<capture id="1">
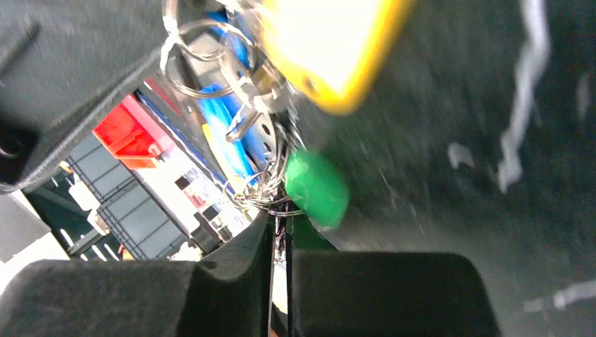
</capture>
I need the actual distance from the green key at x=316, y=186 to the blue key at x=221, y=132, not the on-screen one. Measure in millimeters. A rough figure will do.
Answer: 53
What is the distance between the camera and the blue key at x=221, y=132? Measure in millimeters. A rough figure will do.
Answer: 133
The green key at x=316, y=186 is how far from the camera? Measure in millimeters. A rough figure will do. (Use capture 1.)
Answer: 105
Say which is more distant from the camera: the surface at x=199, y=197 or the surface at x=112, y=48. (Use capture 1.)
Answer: surface at x=199, y=197
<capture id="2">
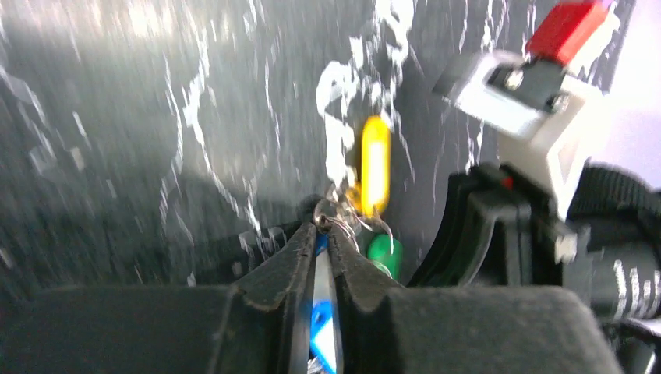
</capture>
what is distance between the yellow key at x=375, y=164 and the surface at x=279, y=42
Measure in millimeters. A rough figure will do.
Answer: 70
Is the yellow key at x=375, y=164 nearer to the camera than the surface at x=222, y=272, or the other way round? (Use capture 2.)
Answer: surface at x=222, y=272
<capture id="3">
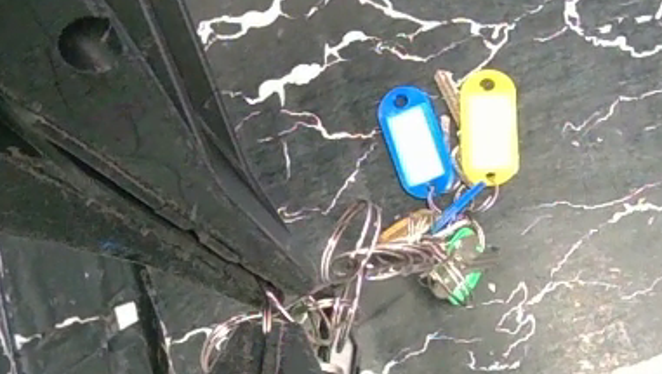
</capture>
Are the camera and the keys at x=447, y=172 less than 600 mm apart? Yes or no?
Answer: Yes
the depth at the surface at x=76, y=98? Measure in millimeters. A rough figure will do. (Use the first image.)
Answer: 84
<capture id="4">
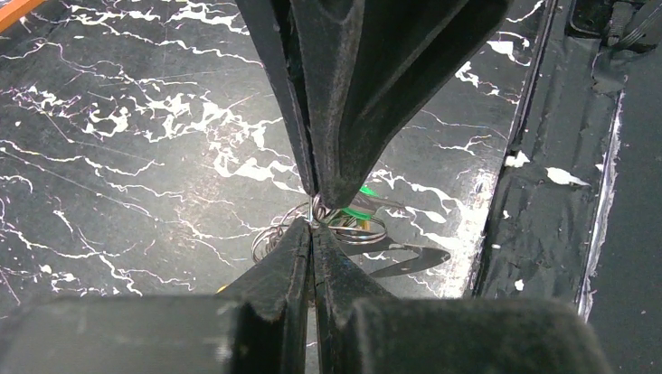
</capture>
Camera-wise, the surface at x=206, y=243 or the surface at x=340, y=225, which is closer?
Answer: surface at x=340, y=225
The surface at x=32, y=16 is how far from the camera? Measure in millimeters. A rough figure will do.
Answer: 387
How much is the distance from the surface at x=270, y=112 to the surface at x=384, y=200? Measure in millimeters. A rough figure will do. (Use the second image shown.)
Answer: 78
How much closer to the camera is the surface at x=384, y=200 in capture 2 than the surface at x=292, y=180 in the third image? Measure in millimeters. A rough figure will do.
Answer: 151
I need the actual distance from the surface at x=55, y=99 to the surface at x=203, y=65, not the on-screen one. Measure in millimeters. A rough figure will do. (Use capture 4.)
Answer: 144
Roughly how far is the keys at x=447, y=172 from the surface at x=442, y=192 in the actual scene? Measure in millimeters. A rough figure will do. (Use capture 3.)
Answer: 8
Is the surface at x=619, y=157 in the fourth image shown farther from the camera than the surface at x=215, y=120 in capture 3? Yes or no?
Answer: Yes
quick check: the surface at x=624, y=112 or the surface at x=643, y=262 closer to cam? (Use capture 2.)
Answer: surface at x=643, y=262
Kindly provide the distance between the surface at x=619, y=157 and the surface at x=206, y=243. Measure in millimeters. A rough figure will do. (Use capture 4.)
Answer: 320
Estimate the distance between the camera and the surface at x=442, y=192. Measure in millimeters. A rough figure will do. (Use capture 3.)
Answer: 308
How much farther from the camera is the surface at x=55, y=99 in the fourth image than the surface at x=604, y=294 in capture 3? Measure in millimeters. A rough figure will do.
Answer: 62
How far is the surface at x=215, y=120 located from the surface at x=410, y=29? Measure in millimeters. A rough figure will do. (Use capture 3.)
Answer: 186
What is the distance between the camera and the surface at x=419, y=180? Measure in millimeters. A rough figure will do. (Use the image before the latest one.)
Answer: 303
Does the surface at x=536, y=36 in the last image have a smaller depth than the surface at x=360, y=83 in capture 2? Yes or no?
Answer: No
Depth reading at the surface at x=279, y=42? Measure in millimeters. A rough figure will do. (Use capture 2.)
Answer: 118
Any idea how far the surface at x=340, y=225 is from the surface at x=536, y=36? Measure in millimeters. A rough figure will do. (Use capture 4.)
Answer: 287
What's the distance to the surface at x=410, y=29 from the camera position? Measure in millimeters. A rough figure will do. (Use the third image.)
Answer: 327
